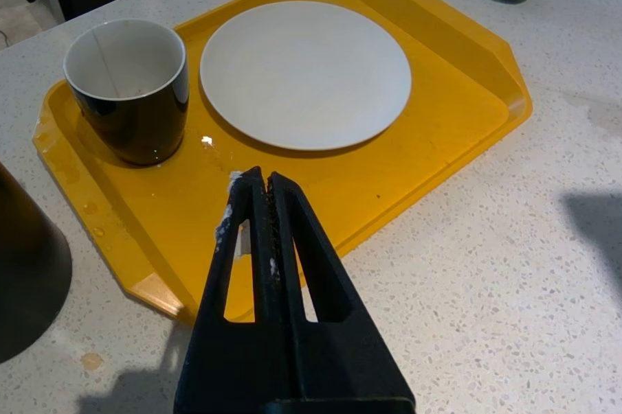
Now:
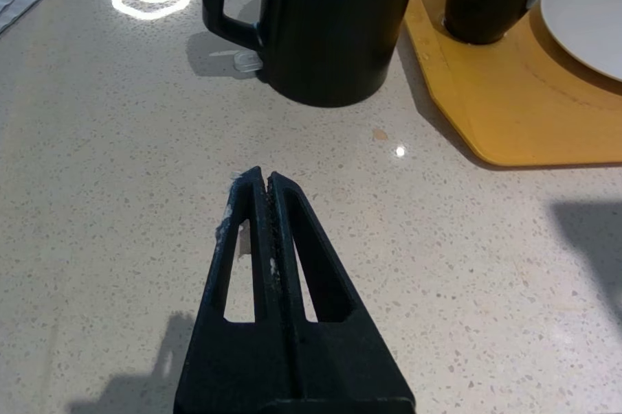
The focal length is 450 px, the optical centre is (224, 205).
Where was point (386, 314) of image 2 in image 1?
out of view
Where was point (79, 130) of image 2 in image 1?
out of view
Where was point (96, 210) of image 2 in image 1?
out of view
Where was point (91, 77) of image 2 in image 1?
out of view
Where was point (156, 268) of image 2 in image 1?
out of view
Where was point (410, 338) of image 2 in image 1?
out of view
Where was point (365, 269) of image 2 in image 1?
out of view
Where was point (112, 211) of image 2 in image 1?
out of view
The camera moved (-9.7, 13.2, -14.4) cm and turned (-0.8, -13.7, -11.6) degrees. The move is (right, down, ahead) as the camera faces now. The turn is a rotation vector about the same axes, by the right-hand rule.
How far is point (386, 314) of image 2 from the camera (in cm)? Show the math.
Match in image 1: out of view, so can't triangulate
Depth ≈ 32.5 cm
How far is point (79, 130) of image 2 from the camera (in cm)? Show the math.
Match in image 1: out of view, so can't triangulate
Depth ≈ 41.4 cm
